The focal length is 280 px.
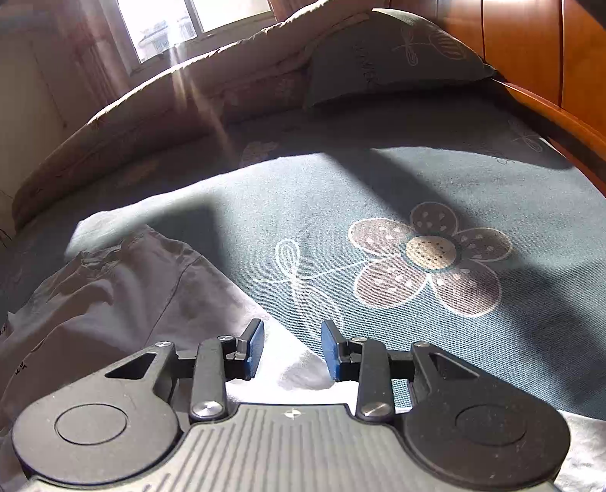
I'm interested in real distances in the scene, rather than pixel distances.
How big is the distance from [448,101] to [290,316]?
1.804 ft

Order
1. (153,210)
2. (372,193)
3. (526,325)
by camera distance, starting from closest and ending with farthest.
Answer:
1. (526,325)
2. (372,193)
3. (153,210)

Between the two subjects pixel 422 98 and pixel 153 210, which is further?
pixel 422 98

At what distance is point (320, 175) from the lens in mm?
376

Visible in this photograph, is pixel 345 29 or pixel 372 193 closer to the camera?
pixel 372 193

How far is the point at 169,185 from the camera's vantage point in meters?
0.509

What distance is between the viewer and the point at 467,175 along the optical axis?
0.305m

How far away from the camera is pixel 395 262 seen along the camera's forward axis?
24.1 centimetres

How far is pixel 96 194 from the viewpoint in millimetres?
680

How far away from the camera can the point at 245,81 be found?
2.190 feet

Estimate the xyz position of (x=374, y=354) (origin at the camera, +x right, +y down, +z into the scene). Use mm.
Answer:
(24, 35, 87)

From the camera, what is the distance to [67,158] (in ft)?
2.535

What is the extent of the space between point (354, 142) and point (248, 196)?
18.9 cm

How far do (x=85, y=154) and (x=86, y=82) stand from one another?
1821 mm

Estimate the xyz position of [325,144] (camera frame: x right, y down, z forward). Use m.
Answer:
(0.037, -0.167, 0.449)

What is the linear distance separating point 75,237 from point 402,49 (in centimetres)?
81.6

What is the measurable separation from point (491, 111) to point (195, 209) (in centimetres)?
56.9

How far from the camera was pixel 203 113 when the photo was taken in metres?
0.693

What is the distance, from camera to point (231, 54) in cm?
61.5

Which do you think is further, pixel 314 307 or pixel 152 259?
pixel 152 259

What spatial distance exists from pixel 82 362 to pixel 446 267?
1.263ft

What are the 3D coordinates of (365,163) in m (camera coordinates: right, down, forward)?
(0.085, -0.113, 0.374)

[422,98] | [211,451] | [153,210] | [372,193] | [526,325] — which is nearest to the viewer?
[211,451]
